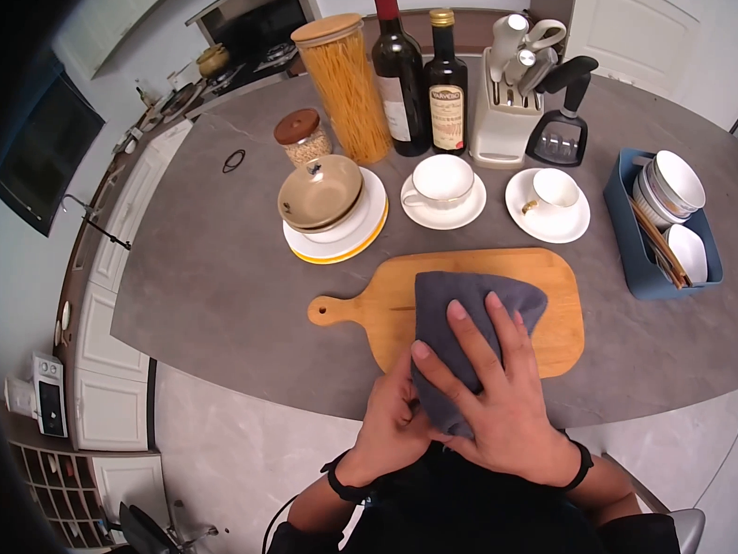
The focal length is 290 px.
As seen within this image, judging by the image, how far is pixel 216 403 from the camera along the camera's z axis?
143.4 centimetres

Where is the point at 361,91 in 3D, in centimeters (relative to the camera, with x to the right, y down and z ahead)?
(-2.3, -28.7, 38.5)

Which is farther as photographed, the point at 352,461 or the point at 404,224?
the point at 404,224

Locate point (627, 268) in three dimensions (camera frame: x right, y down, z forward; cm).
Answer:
(39.5, -1.7, 31.4)

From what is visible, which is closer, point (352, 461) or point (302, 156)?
point (352, 461)

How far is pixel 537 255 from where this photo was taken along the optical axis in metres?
0.36

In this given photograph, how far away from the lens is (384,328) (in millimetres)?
380

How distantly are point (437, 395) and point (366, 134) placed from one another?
42.7 cm

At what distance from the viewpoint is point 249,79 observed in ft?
4.02

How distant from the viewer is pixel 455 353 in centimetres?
21.9

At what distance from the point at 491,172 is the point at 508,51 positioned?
23.7 centimetres

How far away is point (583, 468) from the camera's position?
0.20 metres

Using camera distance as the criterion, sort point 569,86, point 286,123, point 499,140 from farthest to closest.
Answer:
1. point 286,123
2. point 499,140
3. point 569,86

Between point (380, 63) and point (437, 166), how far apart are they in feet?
0.59

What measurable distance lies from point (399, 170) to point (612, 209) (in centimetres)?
38.2

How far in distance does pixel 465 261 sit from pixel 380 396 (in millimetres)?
233

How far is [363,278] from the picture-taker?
426 millimetres

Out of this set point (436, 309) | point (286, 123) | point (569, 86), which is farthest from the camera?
point (286, 123)

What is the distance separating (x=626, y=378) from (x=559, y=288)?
0.601ft

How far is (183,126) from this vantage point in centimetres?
131.3

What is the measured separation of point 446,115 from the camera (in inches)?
14.97

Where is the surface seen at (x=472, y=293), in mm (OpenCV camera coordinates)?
(87, 14, 234)

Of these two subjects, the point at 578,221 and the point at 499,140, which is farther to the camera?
the point at 499,140
